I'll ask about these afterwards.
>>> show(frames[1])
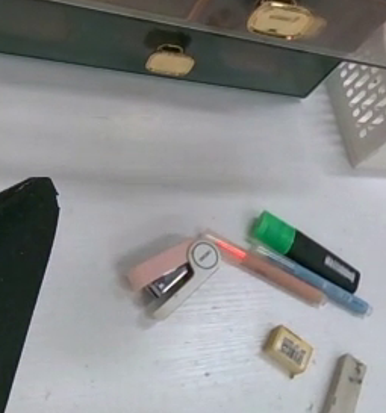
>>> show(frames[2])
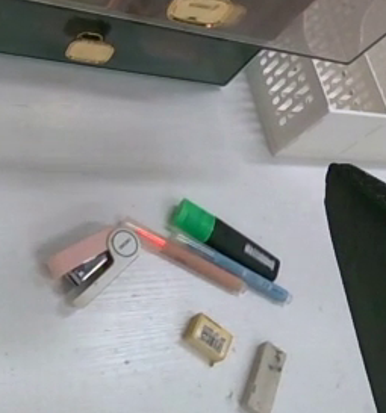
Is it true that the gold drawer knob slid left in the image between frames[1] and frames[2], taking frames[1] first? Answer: yes
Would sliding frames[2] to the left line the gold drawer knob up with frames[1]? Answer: no
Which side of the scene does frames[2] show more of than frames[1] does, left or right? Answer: right
